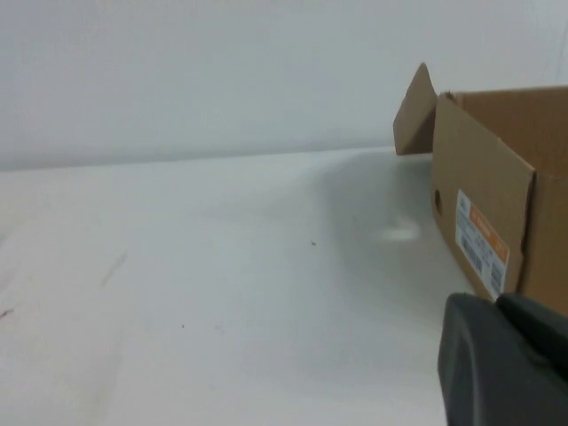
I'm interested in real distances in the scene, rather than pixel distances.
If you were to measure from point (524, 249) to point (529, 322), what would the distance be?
26.8cm

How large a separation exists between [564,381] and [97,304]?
41.1 centimetres

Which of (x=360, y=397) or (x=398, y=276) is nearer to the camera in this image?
(x=360, y=397)

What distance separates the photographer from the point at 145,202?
61.5cm

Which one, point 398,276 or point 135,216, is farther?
point 135,216

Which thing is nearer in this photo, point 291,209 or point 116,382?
point 116,382

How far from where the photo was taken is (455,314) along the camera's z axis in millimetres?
103

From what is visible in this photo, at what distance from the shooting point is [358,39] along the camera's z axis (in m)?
0.702

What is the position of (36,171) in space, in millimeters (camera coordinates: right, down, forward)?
(-330, -72, 734)

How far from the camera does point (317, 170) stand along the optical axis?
677mm

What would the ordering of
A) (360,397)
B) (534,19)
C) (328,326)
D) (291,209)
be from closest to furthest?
(360,397) → (328,326) → (291,209) → (534,19)

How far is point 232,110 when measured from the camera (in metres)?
0.734

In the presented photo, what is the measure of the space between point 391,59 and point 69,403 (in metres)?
0.571

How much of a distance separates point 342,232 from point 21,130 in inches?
18.30

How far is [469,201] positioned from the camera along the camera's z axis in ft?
1.397

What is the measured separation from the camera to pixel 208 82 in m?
0.713

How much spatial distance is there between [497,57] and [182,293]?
1.740 feet

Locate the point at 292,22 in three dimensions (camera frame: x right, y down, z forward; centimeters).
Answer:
(1.5, -25.7, 68.7)

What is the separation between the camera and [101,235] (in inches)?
21.61

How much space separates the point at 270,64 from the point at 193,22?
108 millimetres

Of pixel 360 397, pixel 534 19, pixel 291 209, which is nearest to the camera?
pixel 360 397

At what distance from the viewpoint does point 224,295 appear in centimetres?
44.2

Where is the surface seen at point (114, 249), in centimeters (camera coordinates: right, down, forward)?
(-16.1, 2.4, 52.1)
